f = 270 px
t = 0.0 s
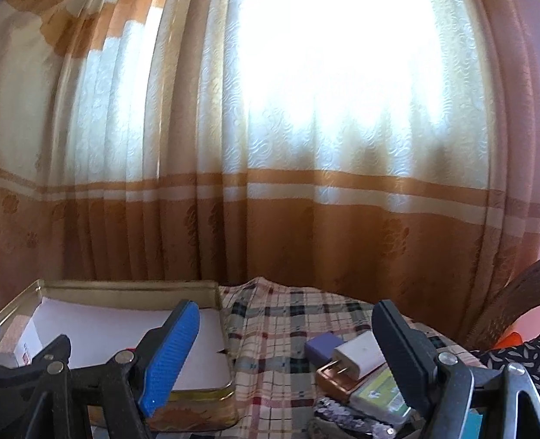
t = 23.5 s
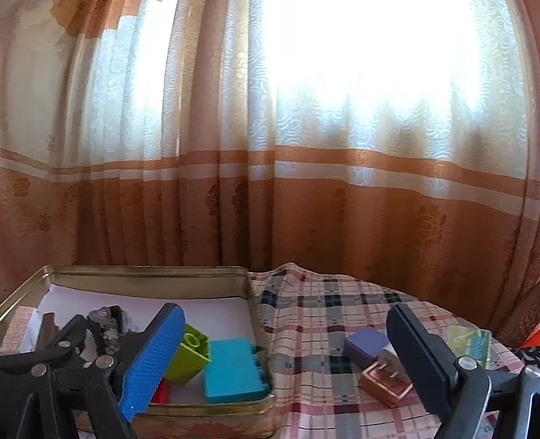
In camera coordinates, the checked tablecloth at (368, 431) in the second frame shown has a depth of one hundred thirty-nine millimetres.
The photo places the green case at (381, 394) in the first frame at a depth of one hundred sixty-six millimetres.
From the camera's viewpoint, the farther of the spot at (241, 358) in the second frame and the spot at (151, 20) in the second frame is the spot at (151, 20) in the second frame.
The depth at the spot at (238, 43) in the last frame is five hundred forty-eight millimetres.
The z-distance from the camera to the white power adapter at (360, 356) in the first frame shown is two hundred six millimetres.
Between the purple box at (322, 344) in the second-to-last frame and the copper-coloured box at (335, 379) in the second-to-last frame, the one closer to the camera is the copper-coloured box.
